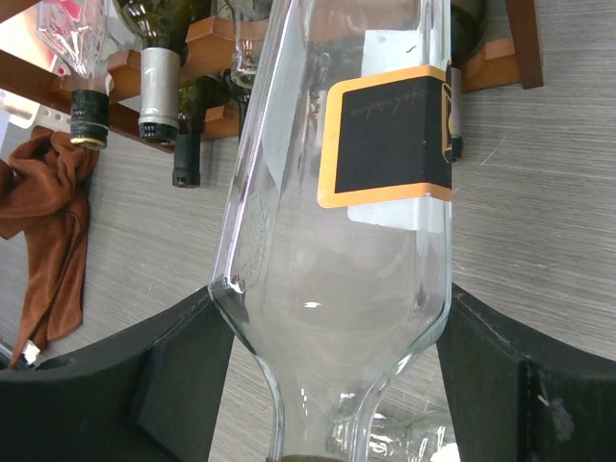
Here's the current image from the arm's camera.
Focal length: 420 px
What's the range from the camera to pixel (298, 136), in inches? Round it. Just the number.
5
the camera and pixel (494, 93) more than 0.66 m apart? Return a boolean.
False
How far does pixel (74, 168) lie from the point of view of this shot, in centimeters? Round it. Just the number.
60
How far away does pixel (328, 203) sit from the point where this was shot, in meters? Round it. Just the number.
0.12
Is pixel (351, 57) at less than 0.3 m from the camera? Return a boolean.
True
